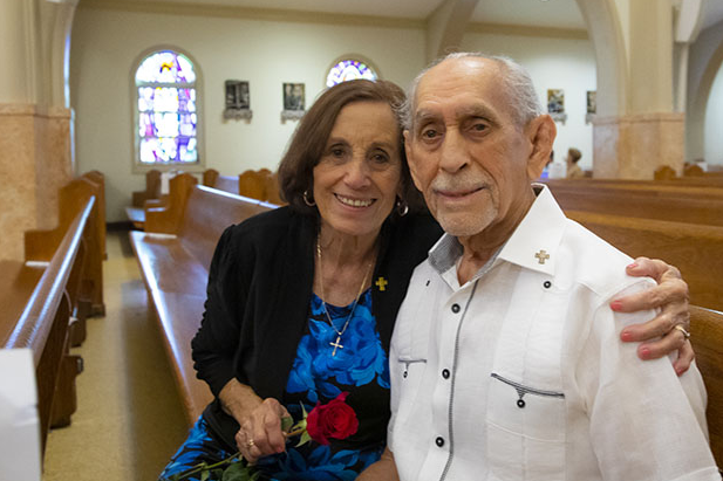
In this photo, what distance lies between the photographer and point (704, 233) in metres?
1.79

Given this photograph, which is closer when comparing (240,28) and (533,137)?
(533,137)

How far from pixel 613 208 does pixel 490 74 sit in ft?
8.17

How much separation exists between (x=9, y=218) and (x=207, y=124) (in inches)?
299

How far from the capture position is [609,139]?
8050 mm

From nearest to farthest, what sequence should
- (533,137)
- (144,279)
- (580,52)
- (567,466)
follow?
(567,466), (533,137), (144,279), (580,52)

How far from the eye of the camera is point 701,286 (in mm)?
1809

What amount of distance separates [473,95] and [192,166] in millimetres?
12663

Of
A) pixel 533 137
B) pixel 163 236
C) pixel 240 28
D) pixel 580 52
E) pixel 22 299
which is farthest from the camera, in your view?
pixel 580 52

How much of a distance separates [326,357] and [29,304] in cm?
66

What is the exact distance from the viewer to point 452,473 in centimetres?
113

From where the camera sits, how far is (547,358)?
1.03m

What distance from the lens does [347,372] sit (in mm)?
1528

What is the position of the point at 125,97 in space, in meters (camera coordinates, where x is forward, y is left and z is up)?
(12.70, 4.33, 2.63)

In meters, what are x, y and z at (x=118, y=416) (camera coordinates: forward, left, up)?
(3.26, 1.15, -0.83)

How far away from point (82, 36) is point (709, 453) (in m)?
13.1

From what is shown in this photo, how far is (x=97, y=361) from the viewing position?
4.13 metres

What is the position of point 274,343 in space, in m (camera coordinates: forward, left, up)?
(1.54, 0.19, -0.23)

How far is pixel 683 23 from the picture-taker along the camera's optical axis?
749cm

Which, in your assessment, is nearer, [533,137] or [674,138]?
[533,137]

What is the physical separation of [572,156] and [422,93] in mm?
9661

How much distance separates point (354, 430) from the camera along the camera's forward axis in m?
1.32

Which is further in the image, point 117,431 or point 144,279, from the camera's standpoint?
point 144,279
